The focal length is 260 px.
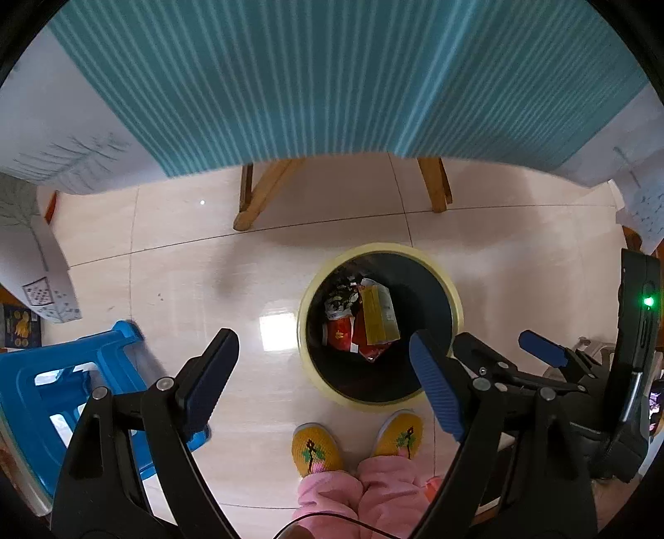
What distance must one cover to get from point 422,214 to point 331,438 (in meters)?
0.617

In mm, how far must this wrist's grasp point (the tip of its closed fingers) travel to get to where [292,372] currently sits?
498

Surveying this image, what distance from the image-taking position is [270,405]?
0.546 metres

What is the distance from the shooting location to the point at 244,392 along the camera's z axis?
550 mm

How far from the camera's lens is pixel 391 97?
7.4 cm

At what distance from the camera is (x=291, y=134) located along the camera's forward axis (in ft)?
0.305

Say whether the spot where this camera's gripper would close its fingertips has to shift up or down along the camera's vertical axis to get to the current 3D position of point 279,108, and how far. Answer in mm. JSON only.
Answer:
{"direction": "up", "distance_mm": 88}

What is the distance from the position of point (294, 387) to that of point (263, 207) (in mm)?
419

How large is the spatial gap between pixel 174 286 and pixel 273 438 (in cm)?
47.2

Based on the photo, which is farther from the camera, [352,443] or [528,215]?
[528,215]

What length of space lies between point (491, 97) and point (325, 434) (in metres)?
0.656

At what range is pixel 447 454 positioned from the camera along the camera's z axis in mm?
516

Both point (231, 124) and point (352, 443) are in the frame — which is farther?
point (352, 443)

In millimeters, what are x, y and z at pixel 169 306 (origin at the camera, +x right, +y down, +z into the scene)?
(-415, 118, 581)

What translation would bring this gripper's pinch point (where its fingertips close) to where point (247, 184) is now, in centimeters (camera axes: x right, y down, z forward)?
(-15.7, -18.8, 34.9)

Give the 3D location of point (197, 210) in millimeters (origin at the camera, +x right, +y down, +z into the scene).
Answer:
(-354, -141, 637)

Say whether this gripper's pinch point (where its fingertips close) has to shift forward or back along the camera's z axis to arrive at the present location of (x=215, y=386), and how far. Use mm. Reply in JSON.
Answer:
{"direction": "back", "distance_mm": 43}

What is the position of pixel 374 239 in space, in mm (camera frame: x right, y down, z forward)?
(122, -54, 629)

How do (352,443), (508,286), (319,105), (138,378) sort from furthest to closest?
(508,286) → (352,443) → (138,378) → (319,105)

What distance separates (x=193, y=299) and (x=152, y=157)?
581 millimetres

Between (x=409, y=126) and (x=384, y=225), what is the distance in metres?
0.560

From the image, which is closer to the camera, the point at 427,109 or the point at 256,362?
the point at 427,109

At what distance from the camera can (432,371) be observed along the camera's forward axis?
9.1 centimetres

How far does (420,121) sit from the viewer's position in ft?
0.280

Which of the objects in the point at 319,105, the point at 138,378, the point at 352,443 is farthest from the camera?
the point at 352,443

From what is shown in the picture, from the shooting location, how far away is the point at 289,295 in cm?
60.0

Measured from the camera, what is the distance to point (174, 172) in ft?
0.345
